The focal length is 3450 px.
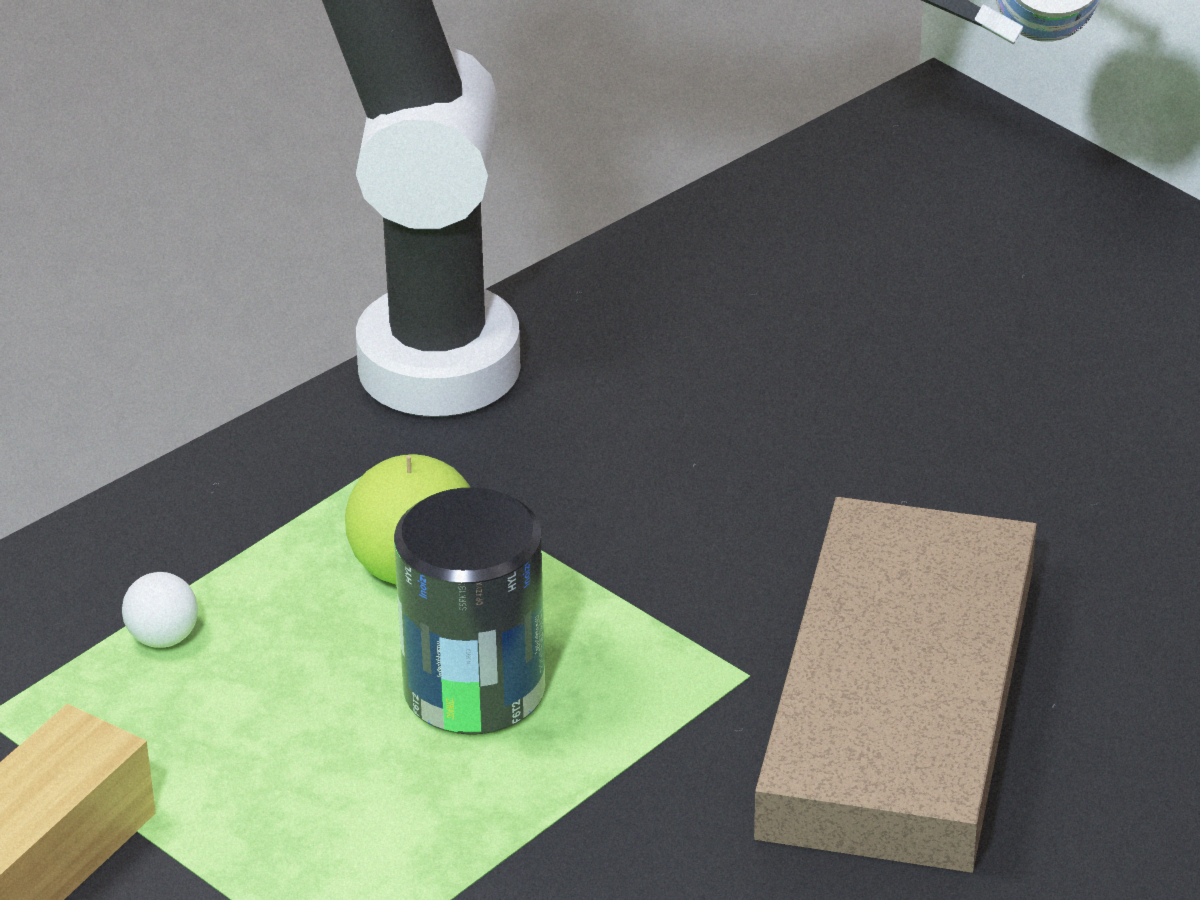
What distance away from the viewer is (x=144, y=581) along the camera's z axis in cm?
180.9

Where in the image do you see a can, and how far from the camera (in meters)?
(470, 610), 1.714 meters

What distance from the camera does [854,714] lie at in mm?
1730

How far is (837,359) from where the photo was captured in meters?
2.023

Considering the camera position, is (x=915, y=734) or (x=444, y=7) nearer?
(x=915, y=734)

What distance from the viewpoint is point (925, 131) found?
2.214m

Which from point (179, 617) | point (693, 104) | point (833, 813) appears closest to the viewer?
point (833, 813)

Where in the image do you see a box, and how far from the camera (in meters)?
(897, 685), 1.747 meters

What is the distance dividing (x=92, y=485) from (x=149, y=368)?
170 millimetres

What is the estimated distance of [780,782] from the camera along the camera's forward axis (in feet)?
5.551

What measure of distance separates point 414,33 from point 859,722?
1.462 feet

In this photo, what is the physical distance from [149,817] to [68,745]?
6.0 cm

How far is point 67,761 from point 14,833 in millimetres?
53

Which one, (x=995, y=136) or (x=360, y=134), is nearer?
(x=995, y=136)

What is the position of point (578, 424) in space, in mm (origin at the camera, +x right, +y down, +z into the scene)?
(-12, -15, 1976)

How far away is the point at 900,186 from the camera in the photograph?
85.23 inches

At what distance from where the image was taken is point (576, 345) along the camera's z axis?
80.16 inches

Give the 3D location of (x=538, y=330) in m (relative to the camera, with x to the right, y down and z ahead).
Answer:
(-0.037, -0.071, 2.048)

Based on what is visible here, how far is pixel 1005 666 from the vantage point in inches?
69.18
